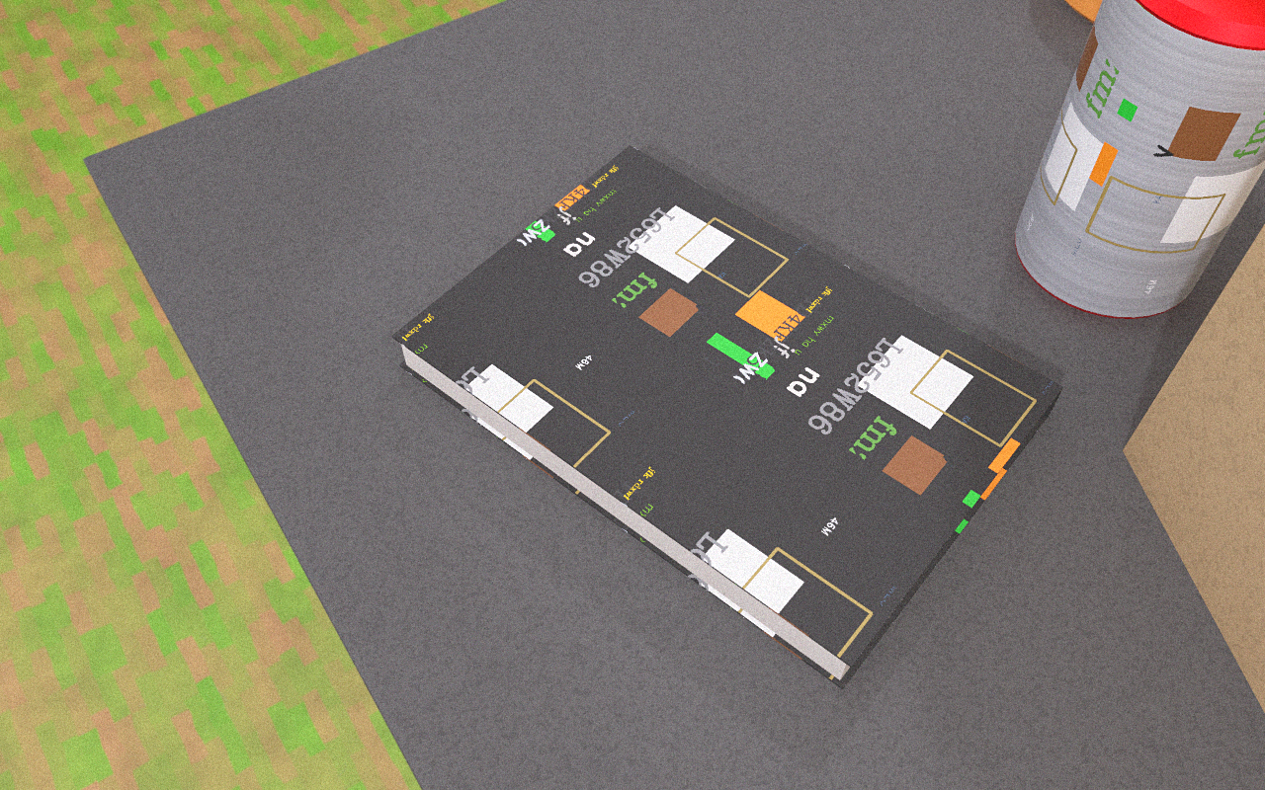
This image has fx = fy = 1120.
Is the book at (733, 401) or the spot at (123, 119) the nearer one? The book at (733, 401)
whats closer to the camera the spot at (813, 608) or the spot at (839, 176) The spot at (813, 608)
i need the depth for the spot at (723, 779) Approx. 30.6 centimeters
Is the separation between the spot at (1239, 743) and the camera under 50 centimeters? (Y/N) Y
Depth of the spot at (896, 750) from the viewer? Approx. 31.1 centimeters
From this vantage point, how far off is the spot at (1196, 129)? Approx. 33.3 centimeters
